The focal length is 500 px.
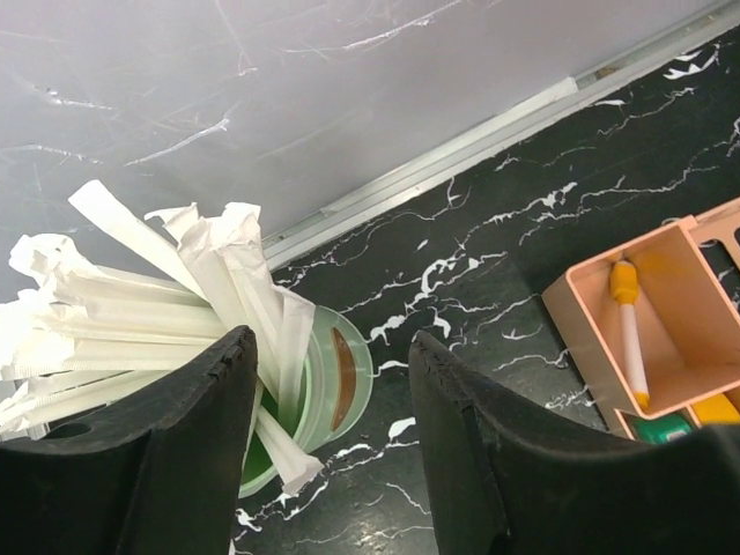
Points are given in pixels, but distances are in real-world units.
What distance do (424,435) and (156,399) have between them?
6.4 centimetres

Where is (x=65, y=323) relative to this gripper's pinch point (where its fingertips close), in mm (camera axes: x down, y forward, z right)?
(-2, 30, -102)

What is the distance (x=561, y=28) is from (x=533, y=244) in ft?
0.467

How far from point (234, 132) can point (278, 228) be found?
0.144m

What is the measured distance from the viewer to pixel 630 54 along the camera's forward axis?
1.272 feet

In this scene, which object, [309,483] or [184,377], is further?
[309,483]

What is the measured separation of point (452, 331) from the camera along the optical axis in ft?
1.195

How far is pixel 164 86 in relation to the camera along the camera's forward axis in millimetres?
222

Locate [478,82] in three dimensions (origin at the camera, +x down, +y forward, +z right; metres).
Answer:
(-0.134, 0.350, 0.074)

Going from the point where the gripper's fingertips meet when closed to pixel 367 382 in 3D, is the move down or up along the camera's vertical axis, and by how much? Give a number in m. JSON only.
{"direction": "down", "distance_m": 0.056}

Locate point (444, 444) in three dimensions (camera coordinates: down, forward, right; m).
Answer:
(0.033, 0.100, 0.015)

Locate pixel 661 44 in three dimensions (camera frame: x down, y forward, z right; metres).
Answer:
(-0.173, 0.384, 0.216)

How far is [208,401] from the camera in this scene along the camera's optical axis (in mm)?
94

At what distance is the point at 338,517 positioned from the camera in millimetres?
357

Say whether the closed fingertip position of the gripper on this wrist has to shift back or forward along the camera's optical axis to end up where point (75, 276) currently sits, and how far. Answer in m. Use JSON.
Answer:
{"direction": "forward", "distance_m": 0.026}

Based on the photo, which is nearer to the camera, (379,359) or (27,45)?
(27,45)

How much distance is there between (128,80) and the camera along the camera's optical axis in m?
0.210

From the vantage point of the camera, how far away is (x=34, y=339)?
0.599 feet

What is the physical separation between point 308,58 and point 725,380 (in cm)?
26.2

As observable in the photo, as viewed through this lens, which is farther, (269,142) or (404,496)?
(404,496)

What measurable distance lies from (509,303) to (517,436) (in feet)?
0.980

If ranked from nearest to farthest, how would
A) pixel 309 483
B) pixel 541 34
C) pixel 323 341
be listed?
pixel 323 341, pixel 541 34, pixel 309 483

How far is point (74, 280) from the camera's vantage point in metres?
0.175

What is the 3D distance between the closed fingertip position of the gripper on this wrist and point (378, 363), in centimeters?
22.7

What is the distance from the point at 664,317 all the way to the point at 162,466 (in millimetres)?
334

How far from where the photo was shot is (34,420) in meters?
0.193

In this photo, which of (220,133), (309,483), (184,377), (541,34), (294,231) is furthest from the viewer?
(294,231)
